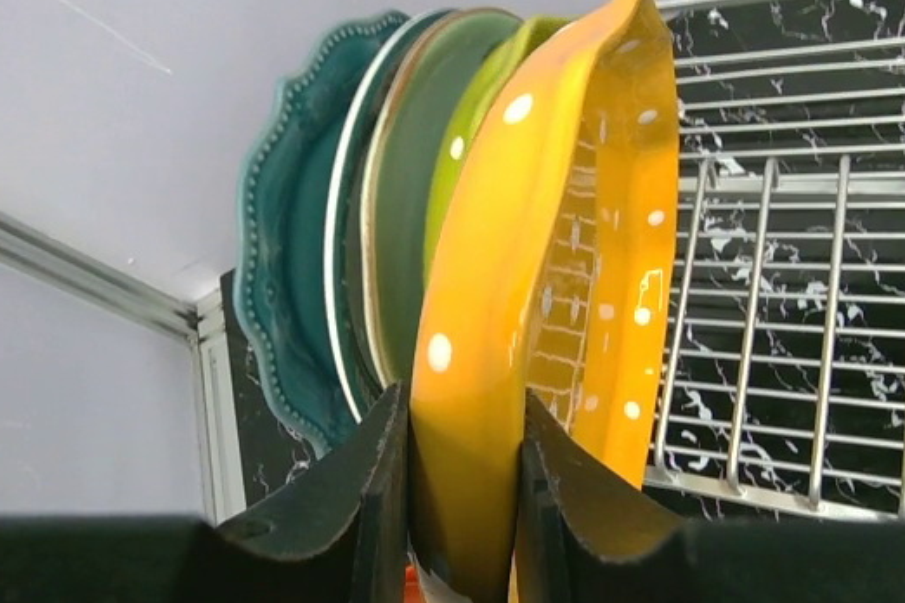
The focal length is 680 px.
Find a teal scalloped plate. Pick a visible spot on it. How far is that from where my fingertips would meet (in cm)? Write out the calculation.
Where the fingertips would meet: at (468, 399), depth ≈ 14.9 cm
Teal scalloped plate: at (288, 167), depth ≈ 24.5 cm
Ahead = object depth - fingertip depth = 24.5 - 14.9 = 9.6 cm
Right of the fingertips ≈ -6.7 cm
Down from the fingertips ≈ -7.2 cm
Straight-line distance = √(ahead² + right² + down²) = √(9.6² + (-6.7)² + (-7.2)²) = 13.7 cm
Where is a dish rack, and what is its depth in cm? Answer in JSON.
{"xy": [846, 314], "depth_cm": 48.3}
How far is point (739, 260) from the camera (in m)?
0.53
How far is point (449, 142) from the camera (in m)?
0.21
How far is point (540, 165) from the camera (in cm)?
12.4
